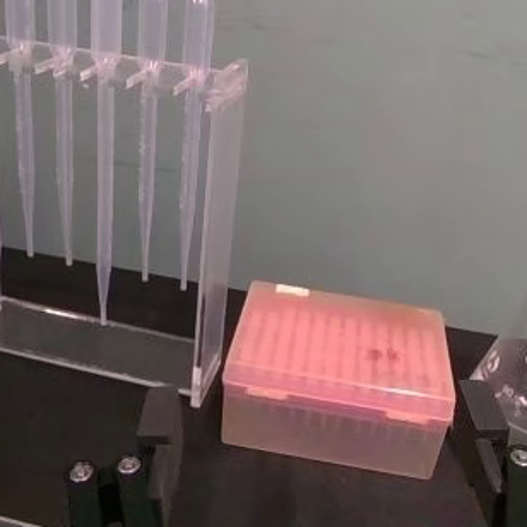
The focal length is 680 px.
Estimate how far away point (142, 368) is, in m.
0.395
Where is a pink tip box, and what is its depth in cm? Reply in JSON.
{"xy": [334, 378], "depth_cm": 33.4}
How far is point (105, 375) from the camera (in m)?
0.390
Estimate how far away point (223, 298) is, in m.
0.382
